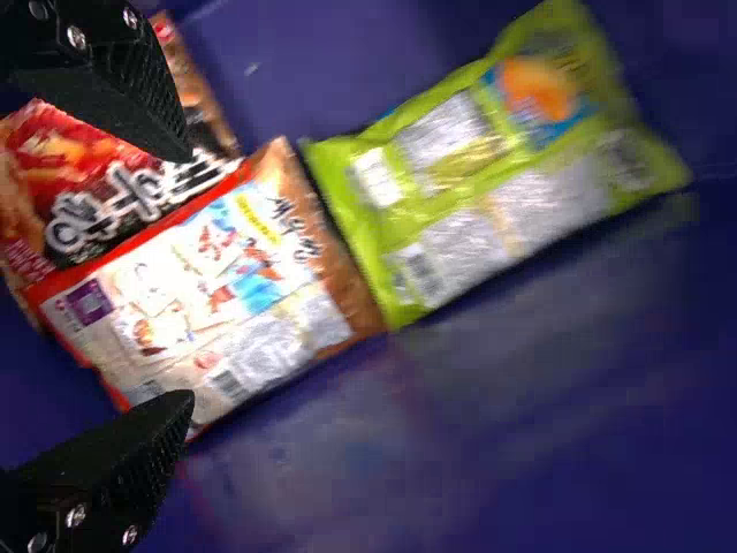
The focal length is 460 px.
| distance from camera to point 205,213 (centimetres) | 31 |
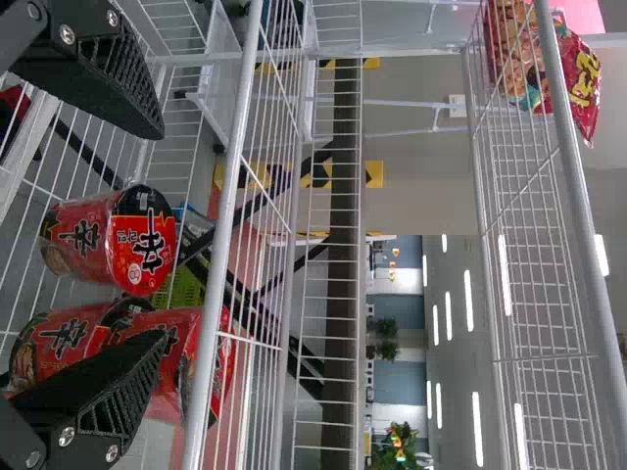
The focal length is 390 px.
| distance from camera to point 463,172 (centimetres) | 164 |
